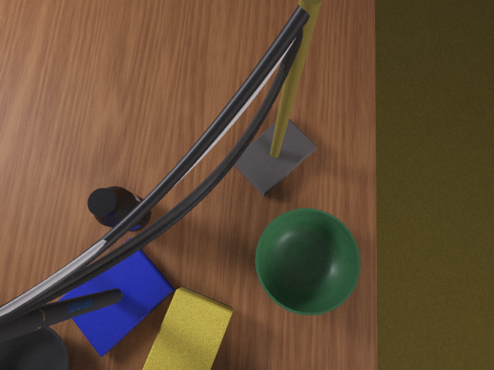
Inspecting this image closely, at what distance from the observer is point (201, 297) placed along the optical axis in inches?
16.10

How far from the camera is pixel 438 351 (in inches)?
45.83

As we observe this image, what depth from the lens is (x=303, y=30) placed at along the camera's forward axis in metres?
0.200

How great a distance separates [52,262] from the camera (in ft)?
1.451

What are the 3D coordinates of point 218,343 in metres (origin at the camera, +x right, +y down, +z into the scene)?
(-0.032, 0.181, 0.390)

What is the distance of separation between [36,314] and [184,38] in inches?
16.13

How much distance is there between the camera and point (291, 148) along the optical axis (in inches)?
17.95

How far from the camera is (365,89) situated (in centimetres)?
48.9

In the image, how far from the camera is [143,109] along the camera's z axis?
0.485m

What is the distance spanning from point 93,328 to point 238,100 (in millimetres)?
348

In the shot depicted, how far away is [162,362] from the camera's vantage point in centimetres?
38.6

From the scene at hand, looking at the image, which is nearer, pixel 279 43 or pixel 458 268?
pixel 279 43

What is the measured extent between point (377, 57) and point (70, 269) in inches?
57.35

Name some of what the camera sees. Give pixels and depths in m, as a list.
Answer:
- bottle (115,206): 0.357 m

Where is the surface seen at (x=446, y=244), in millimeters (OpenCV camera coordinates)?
(722, 216, 1238)

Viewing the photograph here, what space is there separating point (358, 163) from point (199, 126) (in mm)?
225

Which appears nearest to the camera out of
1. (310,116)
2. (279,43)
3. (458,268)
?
(279,43)

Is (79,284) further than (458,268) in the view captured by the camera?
No
